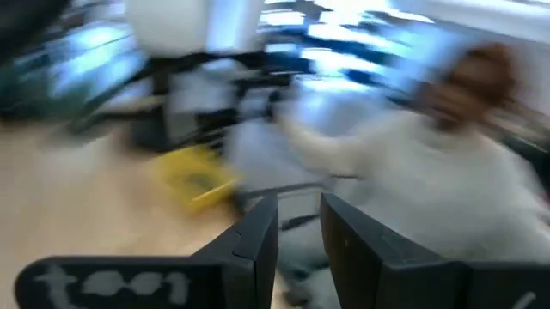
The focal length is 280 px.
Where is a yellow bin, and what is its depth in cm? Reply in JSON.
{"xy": [201, 180], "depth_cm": 62.9}
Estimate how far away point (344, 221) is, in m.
0.079
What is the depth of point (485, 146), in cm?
48.9
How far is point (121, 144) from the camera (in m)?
0.675
